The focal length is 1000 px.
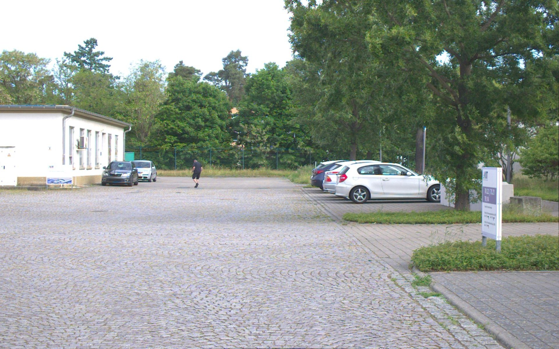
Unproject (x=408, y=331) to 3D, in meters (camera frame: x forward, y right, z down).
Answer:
(8.77, 1.15, 1.41)

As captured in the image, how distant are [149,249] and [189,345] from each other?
8520 millimetres

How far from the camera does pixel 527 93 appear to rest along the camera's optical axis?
2337cm

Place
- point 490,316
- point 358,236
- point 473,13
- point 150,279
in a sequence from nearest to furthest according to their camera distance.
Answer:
1. point 490,316
2. point 150,279
3. point 358,236
4. point 473,13

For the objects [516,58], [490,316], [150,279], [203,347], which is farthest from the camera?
[516,58]

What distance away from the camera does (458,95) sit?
87.1 ft

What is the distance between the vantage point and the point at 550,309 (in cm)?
985

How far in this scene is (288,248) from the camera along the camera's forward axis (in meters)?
16.9

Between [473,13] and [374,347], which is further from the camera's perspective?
[473,13]

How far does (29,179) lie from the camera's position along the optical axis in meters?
51.7

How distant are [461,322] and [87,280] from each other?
5232 mm

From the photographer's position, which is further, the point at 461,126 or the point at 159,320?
the point at 461,126

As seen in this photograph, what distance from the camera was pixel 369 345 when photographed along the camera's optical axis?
26.9ft

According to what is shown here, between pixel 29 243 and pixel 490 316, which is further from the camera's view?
pixel 29 243

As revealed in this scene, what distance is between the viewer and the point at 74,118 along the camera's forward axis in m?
52.4

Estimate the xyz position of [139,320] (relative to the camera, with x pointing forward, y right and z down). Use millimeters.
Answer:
(9469, -1316, 1410)

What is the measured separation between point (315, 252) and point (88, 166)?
41834 millimetres

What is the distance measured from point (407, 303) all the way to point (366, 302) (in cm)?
44

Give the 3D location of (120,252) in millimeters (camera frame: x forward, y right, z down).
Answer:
(16168, -2538, 1318)

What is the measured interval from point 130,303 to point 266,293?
5.46 ft

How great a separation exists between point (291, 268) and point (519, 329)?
17.5ft

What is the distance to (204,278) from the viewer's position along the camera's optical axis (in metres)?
12.7

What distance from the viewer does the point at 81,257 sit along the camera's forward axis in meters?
15.4
